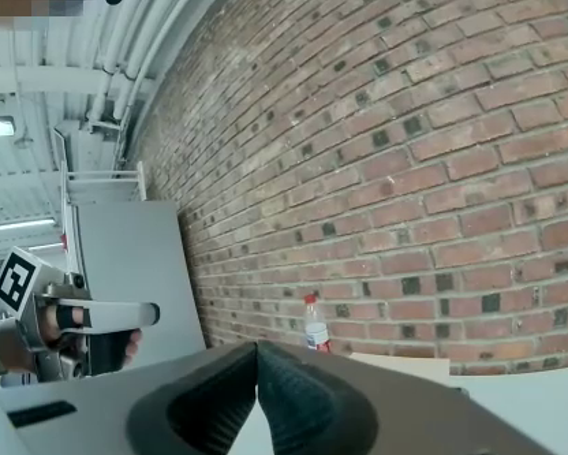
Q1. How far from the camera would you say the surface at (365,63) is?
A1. 45.6 centimeters

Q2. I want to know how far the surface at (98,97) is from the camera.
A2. 107.2 centimeters

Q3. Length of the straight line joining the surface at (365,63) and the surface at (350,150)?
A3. 24.2 centimeters

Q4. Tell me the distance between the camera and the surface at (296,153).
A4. 61.7 centimeters

